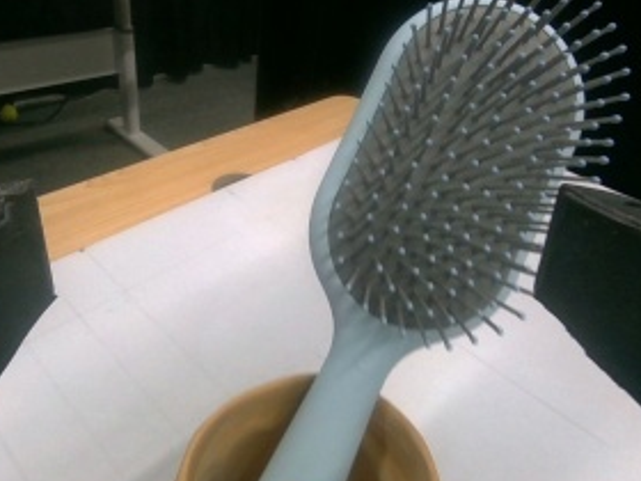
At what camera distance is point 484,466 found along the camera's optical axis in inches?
9.50

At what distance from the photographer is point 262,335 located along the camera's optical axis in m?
0.278

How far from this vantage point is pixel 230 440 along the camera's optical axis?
0.499ft

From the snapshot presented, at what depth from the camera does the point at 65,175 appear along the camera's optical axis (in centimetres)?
155.3

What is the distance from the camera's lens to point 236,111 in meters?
2.180

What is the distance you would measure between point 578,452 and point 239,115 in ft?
6.728

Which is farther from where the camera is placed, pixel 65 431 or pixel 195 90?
pixel 195 90

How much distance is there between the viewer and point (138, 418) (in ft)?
0.737

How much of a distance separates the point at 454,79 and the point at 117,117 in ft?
6.420

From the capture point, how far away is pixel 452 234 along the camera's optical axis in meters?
0.145

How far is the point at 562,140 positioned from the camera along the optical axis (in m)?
0.145

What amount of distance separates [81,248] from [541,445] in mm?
294

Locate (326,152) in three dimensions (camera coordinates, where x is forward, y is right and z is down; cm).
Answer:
(46.0, 0.4, -8.1)

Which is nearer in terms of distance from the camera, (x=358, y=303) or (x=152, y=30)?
(x=358, y=303)

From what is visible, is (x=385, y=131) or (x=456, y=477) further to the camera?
(x=456, y=477)

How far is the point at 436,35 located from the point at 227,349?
185 millimetres

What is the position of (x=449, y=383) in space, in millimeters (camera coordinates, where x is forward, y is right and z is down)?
(276, 68, 77)

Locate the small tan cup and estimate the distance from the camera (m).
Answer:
[390, 466], 0.162 m
